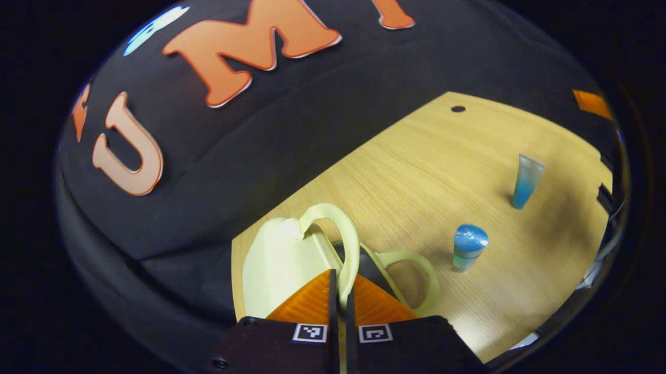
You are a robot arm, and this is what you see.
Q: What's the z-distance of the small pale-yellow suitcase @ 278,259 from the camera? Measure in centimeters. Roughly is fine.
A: 15 cm
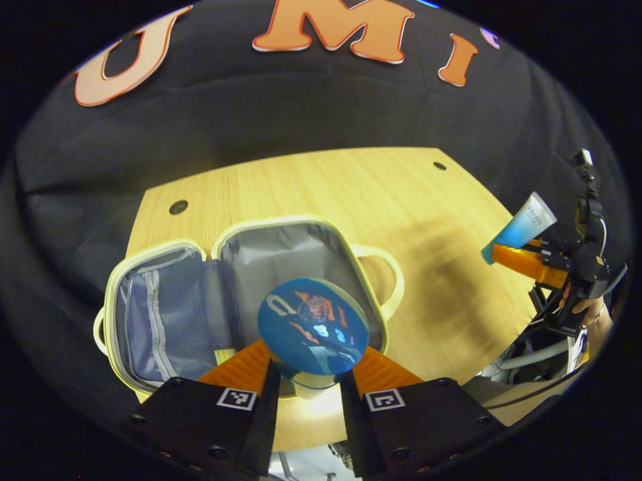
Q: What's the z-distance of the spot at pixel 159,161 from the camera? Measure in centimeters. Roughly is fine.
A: 42 cm
